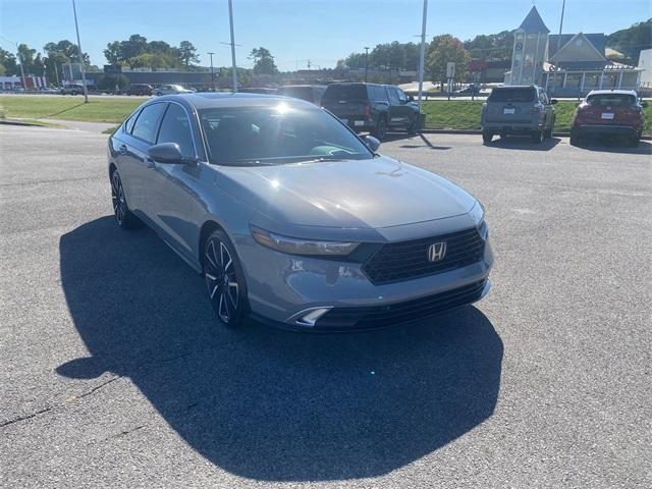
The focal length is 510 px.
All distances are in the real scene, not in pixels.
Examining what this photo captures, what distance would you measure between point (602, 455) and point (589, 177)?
8.91 m

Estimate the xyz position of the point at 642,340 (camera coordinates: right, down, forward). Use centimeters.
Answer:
(229, 70, 368)

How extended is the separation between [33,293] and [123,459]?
103 inches

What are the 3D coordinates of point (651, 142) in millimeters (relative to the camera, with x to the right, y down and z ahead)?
(10925, -3436, 17047)

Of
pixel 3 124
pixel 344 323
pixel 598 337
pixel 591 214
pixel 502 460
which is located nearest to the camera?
pixel 502 460

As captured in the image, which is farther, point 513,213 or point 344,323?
point 513,213

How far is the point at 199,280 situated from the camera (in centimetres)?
477

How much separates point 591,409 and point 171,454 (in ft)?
7.59

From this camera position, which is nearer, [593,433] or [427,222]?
[593,433]

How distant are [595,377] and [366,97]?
15.0m

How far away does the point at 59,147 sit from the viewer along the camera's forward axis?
1537 cm

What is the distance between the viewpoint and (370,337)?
3.70 metres

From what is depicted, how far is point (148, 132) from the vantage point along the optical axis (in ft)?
17.9

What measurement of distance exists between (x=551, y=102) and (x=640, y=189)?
377 inches

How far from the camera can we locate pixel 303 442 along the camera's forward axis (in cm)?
263

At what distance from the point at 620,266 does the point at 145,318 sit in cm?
463

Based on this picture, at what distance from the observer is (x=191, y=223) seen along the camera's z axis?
4105mm

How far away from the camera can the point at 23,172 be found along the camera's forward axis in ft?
34.6

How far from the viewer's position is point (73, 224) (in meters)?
6.69

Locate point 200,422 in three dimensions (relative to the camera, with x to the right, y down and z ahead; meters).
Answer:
(-0.69, 0.97, 2.78)

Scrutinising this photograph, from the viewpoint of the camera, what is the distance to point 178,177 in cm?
431

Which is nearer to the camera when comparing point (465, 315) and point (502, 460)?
point (502, 460)

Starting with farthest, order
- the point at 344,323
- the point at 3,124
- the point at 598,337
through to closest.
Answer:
the point at 3,124, the point at 598,337, the point at 344,323
